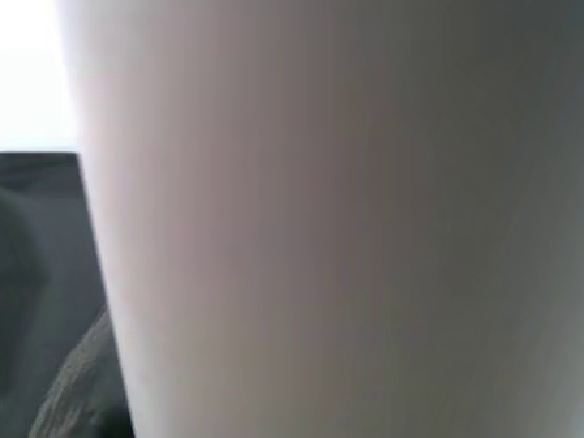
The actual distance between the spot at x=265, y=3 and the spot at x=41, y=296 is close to 0.294 metres.
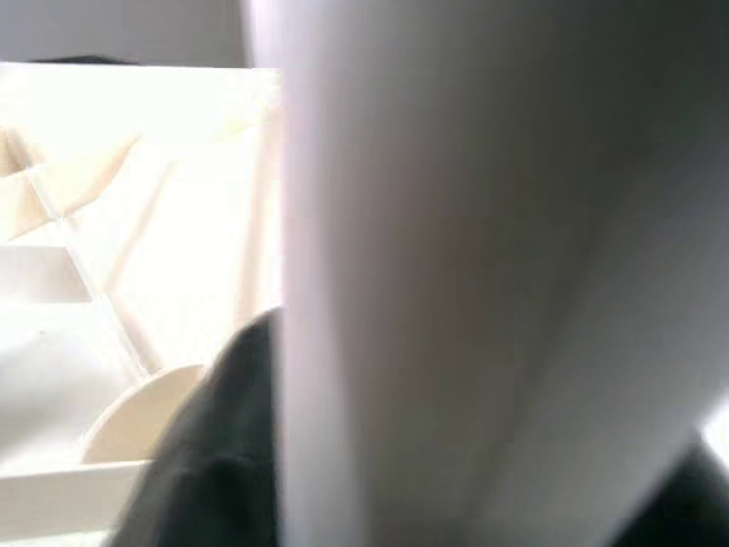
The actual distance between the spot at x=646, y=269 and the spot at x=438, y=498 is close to 0.038 metres.
